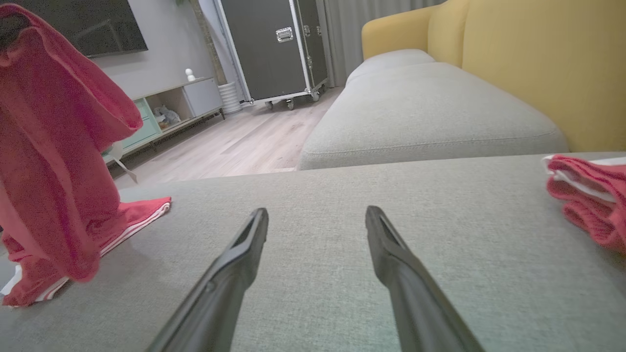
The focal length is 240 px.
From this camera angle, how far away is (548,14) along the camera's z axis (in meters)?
0.504

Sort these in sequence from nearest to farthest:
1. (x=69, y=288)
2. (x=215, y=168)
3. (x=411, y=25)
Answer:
1. (x=69, y=288)
2. (x=215, y=168)
3. (x=411, y=25)

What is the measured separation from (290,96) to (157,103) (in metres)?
1.337

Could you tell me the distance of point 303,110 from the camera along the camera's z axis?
2.472 m

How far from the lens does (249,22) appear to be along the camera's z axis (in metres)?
2.218

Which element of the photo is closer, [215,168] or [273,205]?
[273,205]

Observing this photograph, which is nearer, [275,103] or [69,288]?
[69,288]

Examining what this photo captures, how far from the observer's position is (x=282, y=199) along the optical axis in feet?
1.006

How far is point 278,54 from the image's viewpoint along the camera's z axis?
2312mm

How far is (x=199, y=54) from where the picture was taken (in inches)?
116.26

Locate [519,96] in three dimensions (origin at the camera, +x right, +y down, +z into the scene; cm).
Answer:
(56.6, -27.3, 64.1)

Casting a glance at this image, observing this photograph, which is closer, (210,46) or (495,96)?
(495,96)

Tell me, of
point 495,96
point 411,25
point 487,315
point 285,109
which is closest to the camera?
point 487,315

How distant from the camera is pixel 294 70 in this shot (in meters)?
2.363

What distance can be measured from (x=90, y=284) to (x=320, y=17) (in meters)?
3.529

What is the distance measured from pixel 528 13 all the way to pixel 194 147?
2191 millimetres

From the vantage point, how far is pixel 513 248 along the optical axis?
0.579 ft

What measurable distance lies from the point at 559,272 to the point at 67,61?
0.392m

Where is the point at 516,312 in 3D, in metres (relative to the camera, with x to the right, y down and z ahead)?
(0.121, 0.070, 0.139)

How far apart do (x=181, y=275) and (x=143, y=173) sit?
1933mm

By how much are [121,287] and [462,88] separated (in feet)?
2.718

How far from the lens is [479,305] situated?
14.7cm

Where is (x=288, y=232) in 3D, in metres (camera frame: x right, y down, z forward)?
(-0.025, 0.038, 0.241)
